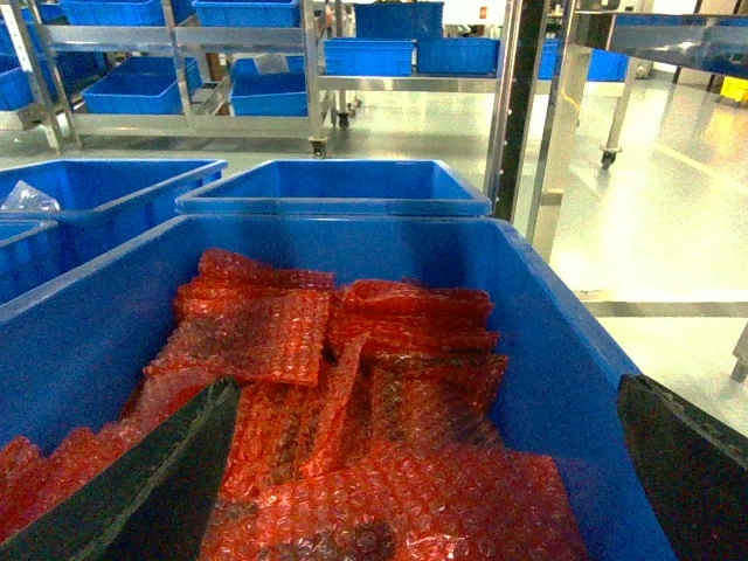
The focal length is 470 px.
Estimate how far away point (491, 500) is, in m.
0.229
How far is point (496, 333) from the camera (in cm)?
41.7
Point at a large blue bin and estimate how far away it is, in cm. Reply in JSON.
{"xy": [403, 187], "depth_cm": 94.9}
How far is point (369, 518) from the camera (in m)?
0.223
